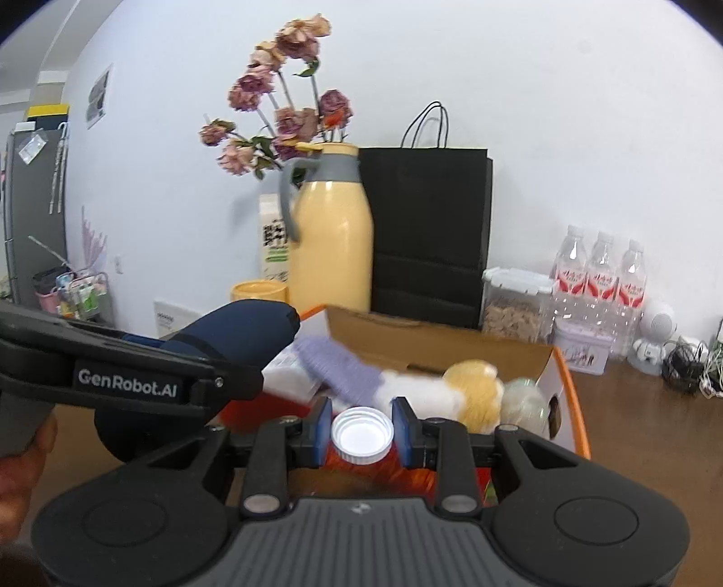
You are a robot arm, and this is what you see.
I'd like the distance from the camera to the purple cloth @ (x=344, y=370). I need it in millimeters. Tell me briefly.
From where the picture was taken, the purple cloth @ (x=344, y=370) is about 338 mm away.
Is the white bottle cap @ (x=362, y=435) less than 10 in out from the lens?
yes
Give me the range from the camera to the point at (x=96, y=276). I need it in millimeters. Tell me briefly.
From where the picture was taken, the point at (x=96, y=276) is about 1400 mm away.
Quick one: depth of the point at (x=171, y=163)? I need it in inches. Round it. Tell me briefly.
The range from the camera to the point at (x=171, y=163) is 38 in.
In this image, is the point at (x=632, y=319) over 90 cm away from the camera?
no
